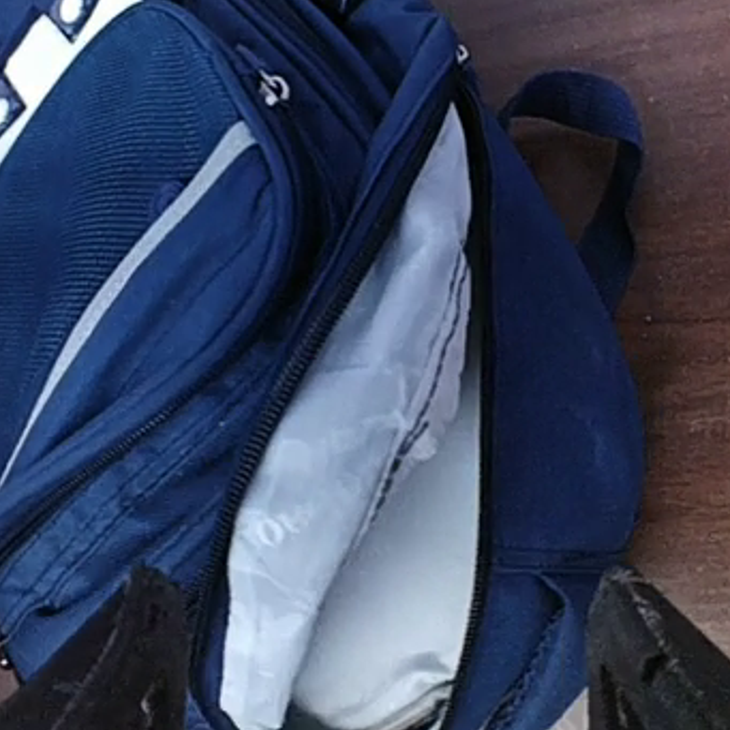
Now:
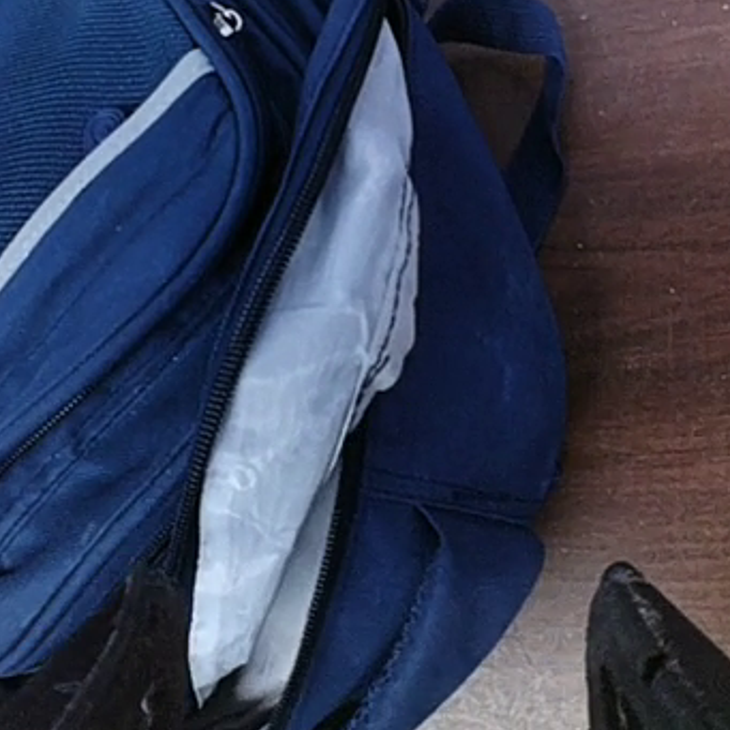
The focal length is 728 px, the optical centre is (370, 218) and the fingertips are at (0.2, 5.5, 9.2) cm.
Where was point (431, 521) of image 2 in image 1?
[550, 584]
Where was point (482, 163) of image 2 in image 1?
[556, 237]
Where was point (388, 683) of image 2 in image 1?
[509, 726]
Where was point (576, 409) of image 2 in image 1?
[649, 468]
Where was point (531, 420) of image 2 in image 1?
[611, 483]
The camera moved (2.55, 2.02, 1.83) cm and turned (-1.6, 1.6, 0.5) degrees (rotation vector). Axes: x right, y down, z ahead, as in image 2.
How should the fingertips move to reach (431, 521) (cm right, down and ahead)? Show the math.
Same point in image 1: (550, 584)
Lens distortion: too large to triangulate
Depth by eye: about 17.3 cm
Right of the camera: about 1.5 cm
Down from the camera: about 7.7 cm
Offset = (right, down, depth) - fingertips = (1.5, 7.7, 17.3) - (0.2, 5.5, 9.2) = (1.3, 2.2, 8.1) cm
Between the fingers? no
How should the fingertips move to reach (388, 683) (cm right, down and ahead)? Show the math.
Same point in image 1: (509, 726)
Lens distortion: too large to triangulate
Depth by eye: about 15.4 cm
Right of the camera: about 0.4 cm
Down from the camera: about 11.5 cm
Offset = (right, down, depth) - fingertips = (0.4, 11.5, 15.4) - (0.2, 5.5, 9.2) = (0.2, 6.0, 6.2) cm
Between the fingers? no
